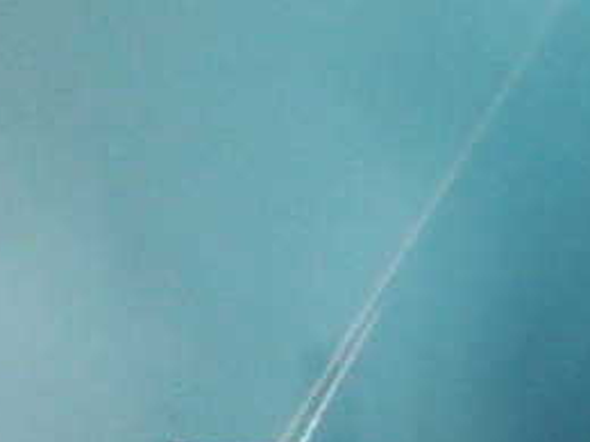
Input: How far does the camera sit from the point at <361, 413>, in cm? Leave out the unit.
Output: 13.3
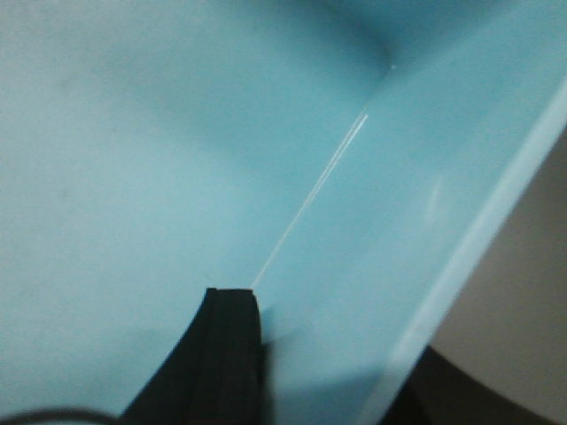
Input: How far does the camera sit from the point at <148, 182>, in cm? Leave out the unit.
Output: 15.1
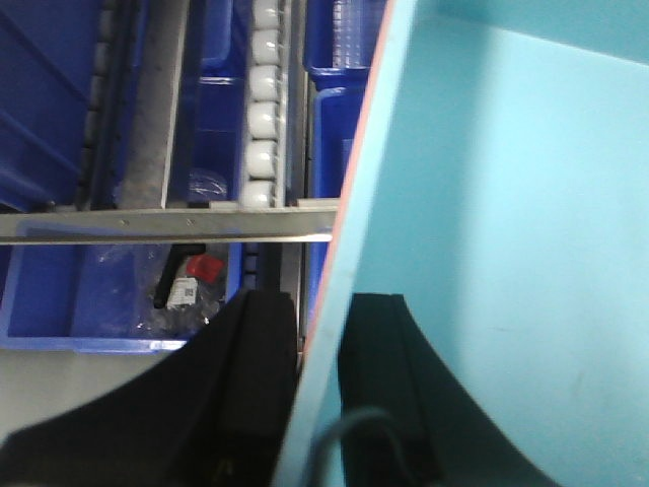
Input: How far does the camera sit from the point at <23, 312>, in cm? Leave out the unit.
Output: 85.3
